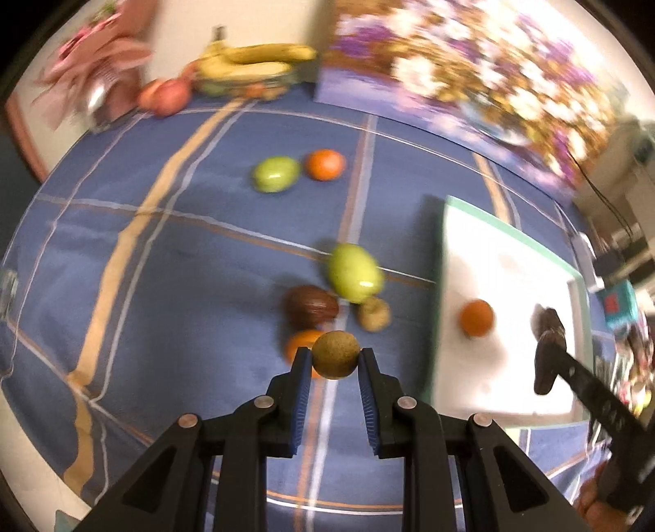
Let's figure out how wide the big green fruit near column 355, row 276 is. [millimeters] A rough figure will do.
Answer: 39
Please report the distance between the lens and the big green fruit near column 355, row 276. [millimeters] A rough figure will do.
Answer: 188
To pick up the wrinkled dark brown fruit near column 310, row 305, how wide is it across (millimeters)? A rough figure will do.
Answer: 36
